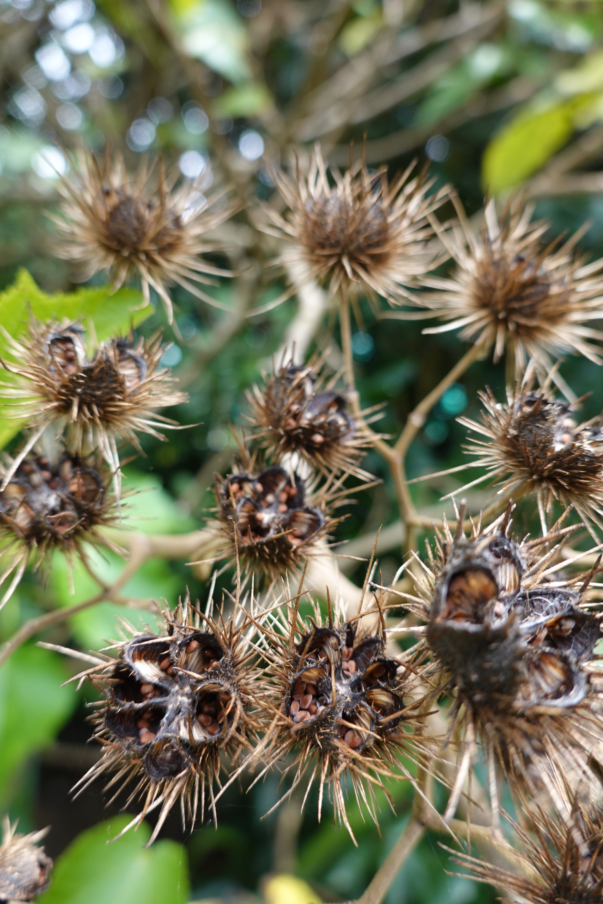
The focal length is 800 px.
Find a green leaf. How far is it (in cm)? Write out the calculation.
Position in the image: (525, 145)
Endpoints: (483, 183), (574, 104)
Apparent size = sqrt((574 - 483)^2 + (183 - 104)^2) = 121 px
Actual size: about 4.6 cm
Depth = focal length * actual size / apparent size = 800 * 4.6 / 121 = 30.4 cm
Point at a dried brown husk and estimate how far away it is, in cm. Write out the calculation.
Position in the image: (174, 711)
Endpoints: (124, 831), (211, 603)
Apparent size = sqrt((211 - 124)^2 + (831 - 603)^2) = 244 px
Actual size: about 4.1 cm
Depth = focal length * actual size / apparent size = 800 * 4.1 / 244 = 13.4 cm
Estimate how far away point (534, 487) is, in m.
0.156
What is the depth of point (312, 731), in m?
0.131
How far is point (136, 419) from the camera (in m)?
0.167
